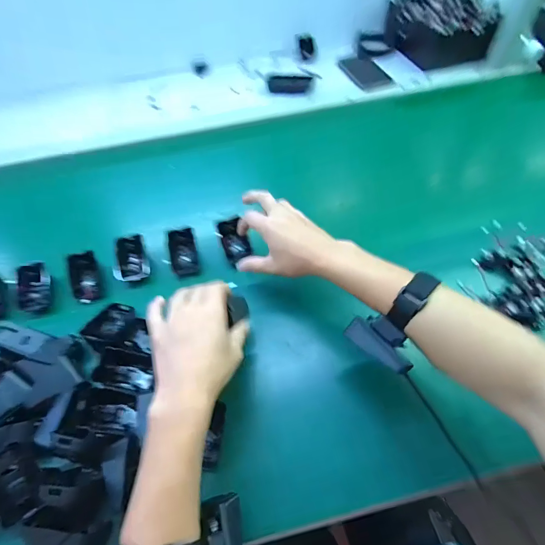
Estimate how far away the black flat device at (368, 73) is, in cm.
85.5
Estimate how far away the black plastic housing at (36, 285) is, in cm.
50.5
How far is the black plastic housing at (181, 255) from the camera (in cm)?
52.9
